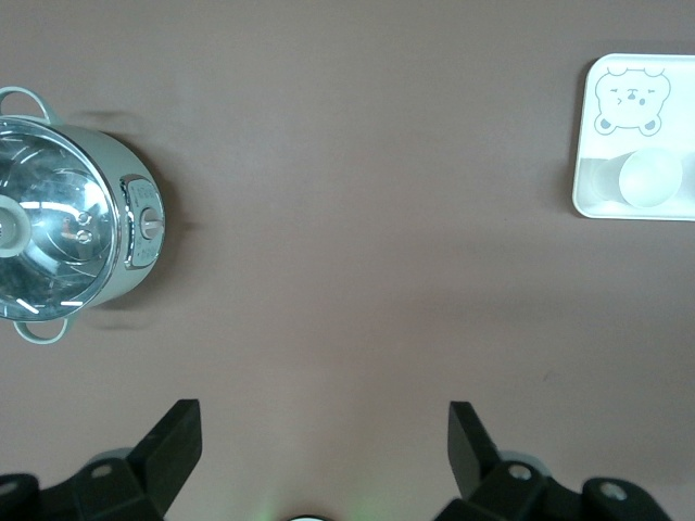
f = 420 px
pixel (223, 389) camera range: 26.4 inches.
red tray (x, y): Not in frame.
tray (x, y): (673, 107)
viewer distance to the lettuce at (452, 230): Not in view.
